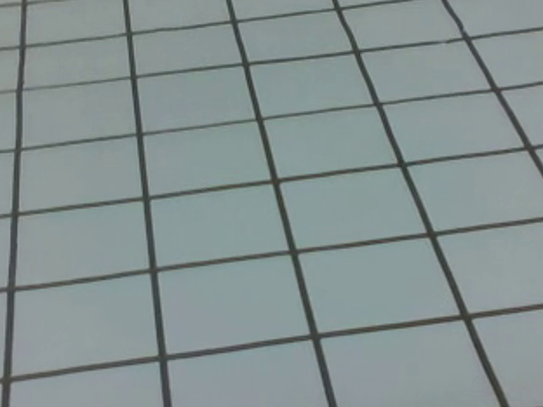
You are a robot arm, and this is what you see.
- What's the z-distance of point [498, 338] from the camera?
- Approx. 0.30 metres
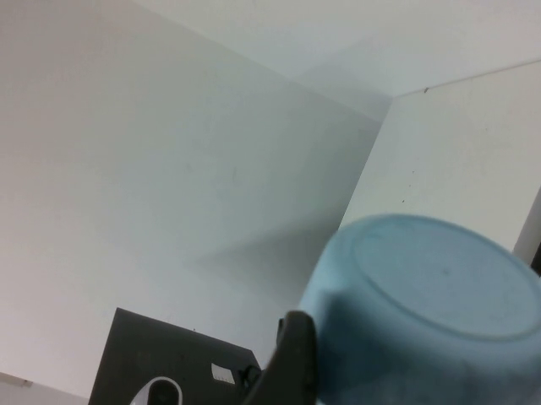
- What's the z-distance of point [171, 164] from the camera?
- Approx. 1.16 metres
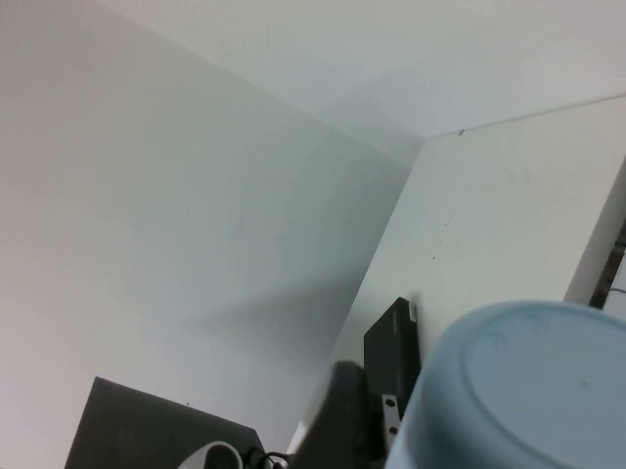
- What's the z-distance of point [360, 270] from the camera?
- Approx. 1.29 metres
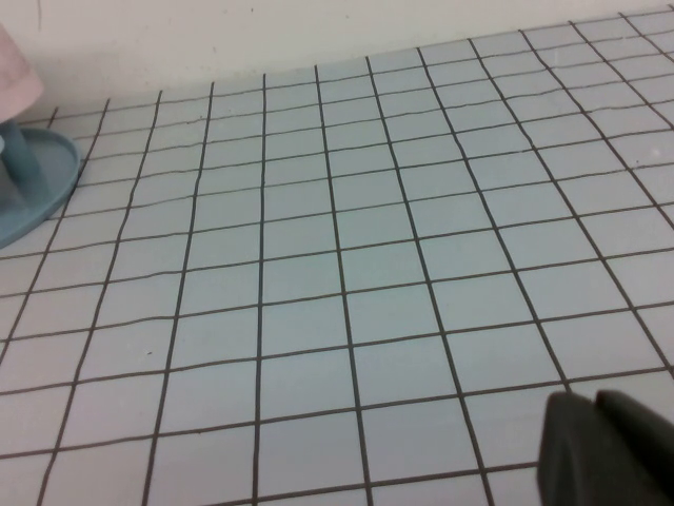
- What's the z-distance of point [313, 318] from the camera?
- Approx. 0.31 metres
